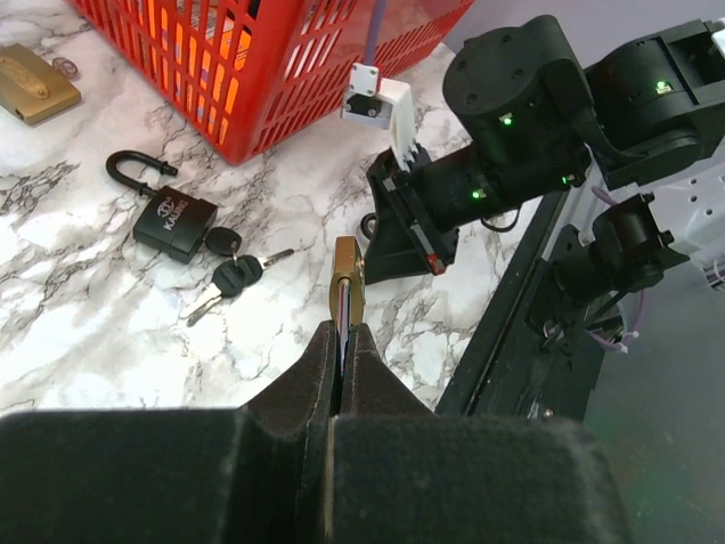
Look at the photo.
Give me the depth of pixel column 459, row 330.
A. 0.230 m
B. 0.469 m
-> B
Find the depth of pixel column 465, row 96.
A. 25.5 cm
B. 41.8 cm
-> A
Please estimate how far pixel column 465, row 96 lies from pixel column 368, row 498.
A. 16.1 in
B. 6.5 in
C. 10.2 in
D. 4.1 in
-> C
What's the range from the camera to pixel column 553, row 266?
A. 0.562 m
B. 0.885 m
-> A
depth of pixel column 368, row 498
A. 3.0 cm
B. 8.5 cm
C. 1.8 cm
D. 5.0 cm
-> A
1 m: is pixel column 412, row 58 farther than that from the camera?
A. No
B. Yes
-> A
